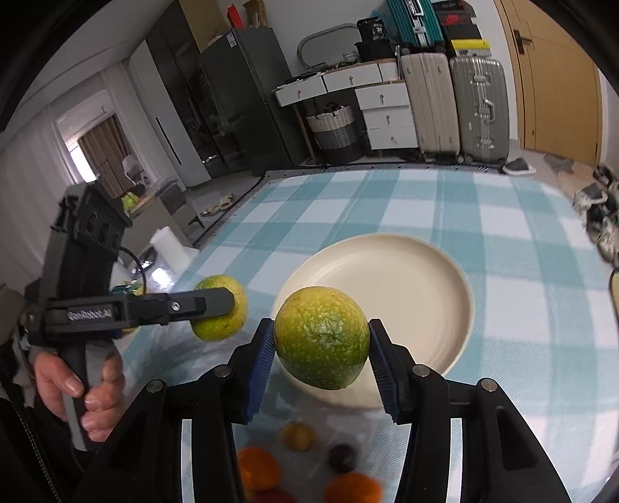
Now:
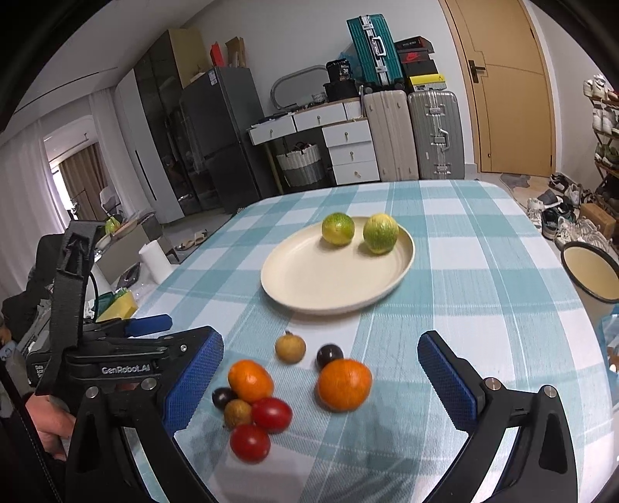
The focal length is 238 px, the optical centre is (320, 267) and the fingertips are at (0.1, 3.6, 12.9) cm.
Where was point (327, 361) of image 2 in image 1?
[341, 471]
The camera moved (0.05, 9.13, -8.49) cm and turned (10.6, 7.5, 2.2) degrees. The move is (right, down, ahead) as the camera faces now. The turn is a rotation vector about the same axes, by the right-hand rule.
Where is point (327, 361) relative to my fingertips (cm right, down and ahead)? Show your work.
Same point in image 1: (341, 471)
Lens distortion: too large to triangulate
Depth ~ 19.3 cm
Right of the camera ~ 0.6 cm
Down from the camera ~ 8.1 cm
From the fingertips = (right, down, depth) - fingertips = (0.6, 8.1, 19.3) - (0.1, 3.6, 12.9) = (0.5, 4.5, 6.4) cm
Between the fingers? no
